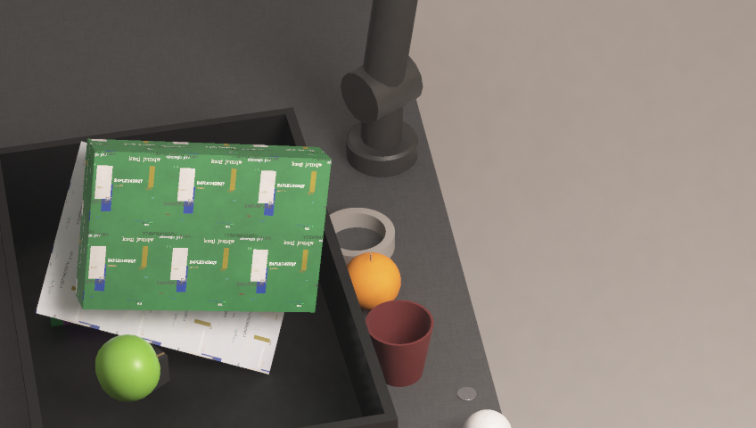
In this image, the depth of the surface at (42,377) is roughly 2.69m.
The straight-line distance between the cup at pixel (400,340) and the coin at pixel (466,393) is 0.11m.
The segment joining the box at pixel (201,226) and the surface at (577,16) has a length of 2.09m.
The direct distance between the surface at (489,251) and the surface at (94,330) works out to 1.32m.
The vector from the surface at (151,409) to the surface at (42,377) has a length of 0.15m.
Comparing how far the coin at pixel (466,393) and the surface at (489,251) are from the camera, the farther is the surface at (489,251).
